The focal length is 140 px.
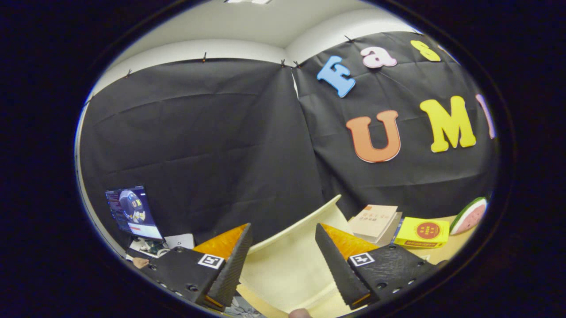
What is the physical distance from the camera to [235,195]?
770 millimetres

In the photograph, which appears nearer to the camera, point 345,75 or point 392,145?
point 392,145

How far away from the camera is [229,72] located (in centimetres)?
71.1

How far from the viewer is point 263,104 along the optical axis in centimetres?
85.5

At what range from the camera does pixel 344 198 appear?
2.914 ft

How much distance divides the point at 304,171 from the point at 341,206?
1.311 feet

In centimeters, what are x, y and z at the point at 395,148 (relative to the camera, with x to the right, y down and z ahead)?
(58.8, -8.2, 60.8)

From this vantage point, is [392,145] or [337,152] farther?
[337,152]

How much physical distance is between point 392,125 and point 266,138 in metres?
0.752

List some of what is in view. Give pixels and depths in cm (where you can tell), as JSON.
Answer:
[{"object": "wooden table", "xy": [451, 247]}, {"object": "watermelon slice", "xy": [471, 215]}, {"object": "pale book", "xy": [373, 221], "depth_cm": 45.3}, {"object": "black cloth wall", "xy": [199, 145], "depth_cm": 66.0}, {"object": "lit monitor", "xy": [132, 212]}, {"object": "yellow box", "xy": [422, 232]}]

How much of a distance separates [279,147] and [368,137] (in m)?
0.547

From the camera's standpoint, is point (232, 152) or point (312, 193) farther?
point (312, 193)

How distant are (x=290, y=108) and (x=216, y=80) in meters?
0.559

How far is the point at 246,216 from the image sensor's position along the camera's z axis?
0.761 meters

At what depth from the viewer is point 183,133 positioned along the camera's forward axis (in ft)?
1.994

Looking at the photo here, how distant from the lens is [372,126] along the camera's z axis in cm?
69.4

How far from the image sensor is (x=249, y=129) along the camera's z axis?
810mm

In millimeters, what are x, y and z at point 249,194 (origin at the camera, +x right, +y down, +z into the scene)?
(-221, 225, 790)
